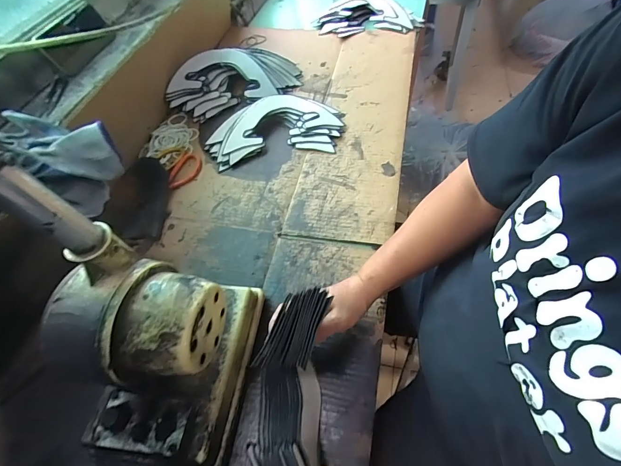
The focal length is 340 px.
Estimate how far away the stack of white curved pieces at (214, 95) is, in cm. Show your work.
Edges: (169, 105), (290, 60)
Real size ≈ 31.3 cm
Apparent size = √((290 − 169)² + (105 − 60)²) = 129 px
Depth = focal length × real size ÷ apparent size = 340 × 31.3 ÷ 129 = 82.5 cm
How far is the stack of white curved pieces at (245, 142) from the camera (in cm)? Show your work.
Edges: (204, 147), (344, 124)
Real size ≈ 31.4 cm
Apparent size = √((344 − 204)² + (147 − 124)²) = 142 px
Depth = focal length × real size ÷ apparent size = 340 × 31.4 ÷ 142 = 75.2 cm
